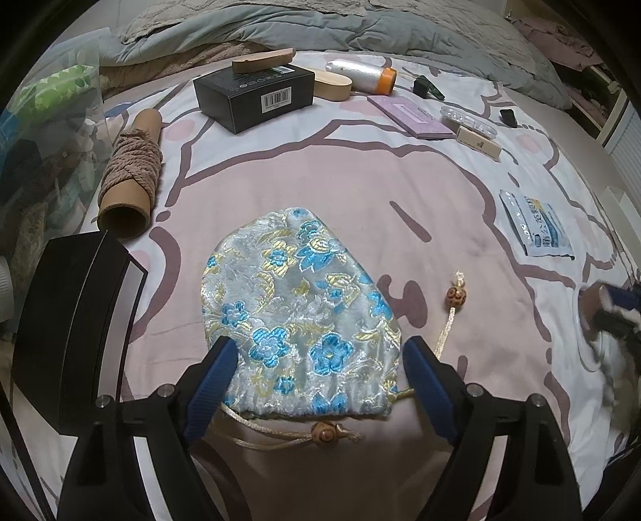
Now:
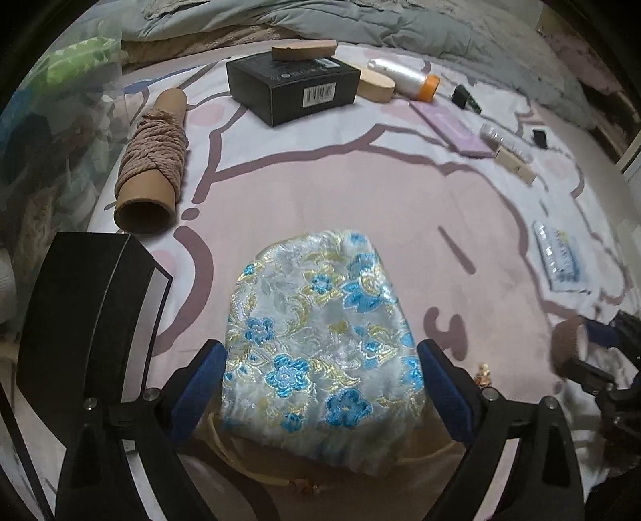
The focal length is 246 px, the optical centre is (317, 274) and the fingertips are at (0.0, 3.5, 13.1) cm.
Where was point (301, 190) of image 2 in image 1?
[260, 185]
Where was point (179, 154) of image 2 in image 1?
[152, 165]
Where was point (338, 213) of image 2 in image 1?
[294, 199]
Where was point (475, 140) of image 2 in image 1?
[435, 123]
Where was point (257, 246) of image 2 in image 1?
[217, 238]
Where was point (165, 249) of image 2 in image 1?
[142, 248]
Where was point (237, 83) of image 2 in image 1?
[204, 98]
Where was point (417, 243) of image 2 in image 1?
[369, 218]
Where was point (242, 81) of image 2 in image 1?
[208, 96]
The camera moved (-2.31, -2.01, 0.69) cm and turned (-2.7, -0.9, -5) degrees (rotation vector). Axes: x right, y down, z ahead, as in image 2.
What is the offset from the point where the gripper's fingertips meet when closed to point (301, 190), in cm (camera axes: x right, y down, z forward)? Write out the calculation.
Match in image 1: (260, 185)
Lens distortion: too large to triangulate
Estimated depth ≈ 15.5 cm
Right of the camera ≈ -1.1 cm
Down from the camera ≈ -5.5 cm
Offset = (right, down, depth) − fingertips = (-1.1, -5.5, 15.5) − (0.0, 3.5, 13.1) = (-1.1, -9.0, 2.4) cm
Would closing now pinch that exact spot? no
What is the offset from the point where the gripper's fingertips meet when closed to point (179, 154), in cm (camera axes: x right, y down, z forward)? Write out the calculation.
Match in image 1: (152, 165)
Lens distortion: too large to triangulate
Estimated depth ≈ 15.2 cm
Right of the camera ≈ -10.8 cm
Down from the camera ≈ -9.4 cm
Offset = (right, down, depth) − fingertips = (-10.8, -9.4, 15.2) − (0.0, 3.5, 13.1) = (-10.8, -12.9, 2.1) cm
Would closing now pinch that exact spot? no
